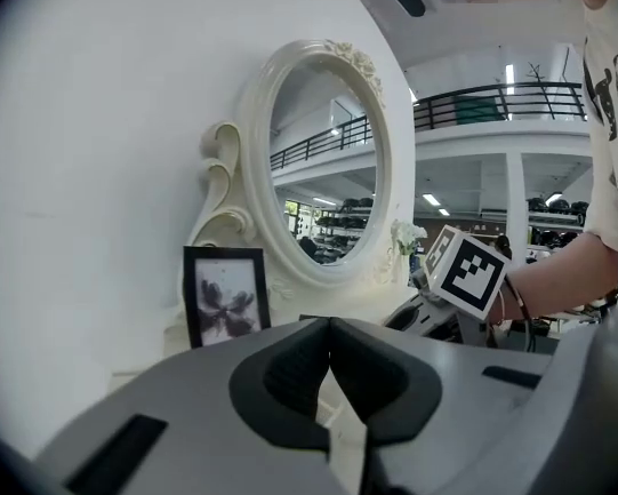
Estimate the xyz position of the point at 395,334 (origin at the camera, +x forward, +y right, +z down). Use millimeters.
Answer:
(79, 44, 46)

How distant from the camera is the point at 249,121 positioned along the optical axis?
0.23m

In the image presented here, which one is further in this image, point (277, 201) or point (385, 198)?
point (385, 198)

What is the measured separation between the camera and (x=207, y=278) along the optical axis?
215 millimetres

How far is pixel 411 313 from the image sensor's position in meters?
0.20

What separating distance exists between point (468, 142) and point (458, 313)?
10.135ft

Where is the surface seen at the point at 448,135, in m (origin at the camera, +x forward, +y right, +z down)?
(1.811, 2.090, -1.693)

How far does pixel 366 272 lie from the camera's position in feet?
1.72

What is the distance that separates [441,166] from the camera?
2.39 metres

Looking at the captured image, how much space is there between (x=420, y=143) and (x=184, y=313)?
11.066 feet

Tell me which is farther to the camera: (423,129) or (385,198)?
(423,129)

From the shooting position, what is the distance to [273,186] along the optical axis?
0.27 meters

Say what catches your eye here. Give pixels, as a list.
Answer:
- oval mirror (332, 167)

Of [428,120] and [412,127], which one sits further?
[428,120]

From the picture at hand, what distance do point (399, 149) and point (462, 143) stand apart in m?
2.45

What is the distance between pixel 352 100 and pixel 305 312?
0.65 meters

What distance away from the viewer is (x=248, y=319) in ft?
0.78

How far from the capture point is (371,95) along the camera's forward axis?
427mm
